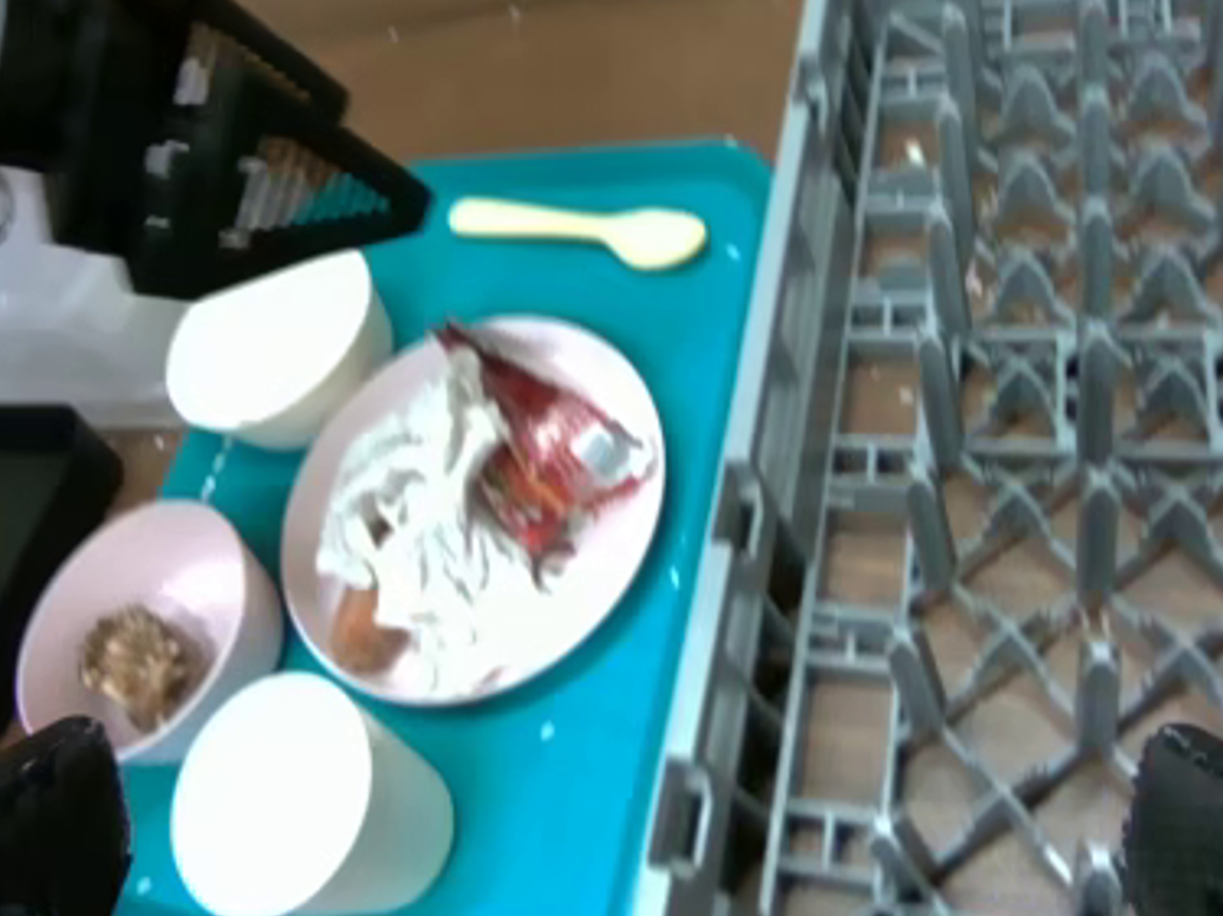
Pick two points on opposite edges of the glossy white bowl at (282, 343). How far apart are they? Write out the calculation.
True size ≈ 11.8 cm
Opposite edges: (171, 400), (390, 323)
Size in pixels = sqrt((390 - 171)^2 + (400 - 323)^2) = 232 px
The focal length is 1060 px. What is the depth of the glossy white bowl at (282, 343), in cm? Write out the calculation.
Distance from the camera = focal length * true size / size in pixels = 1060 * 11.8 / 232 = 53.9 cm
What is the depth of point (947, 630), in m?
0.391
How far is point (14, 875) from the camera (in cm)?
7.8
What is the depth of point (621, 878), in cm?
38.2
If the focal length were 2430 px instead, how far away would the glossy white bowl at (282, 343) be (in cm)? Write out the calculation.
Distance from the camera = focal length * true size / size in pixels = 2430 * 11.8 / 232 = 123.6 cm
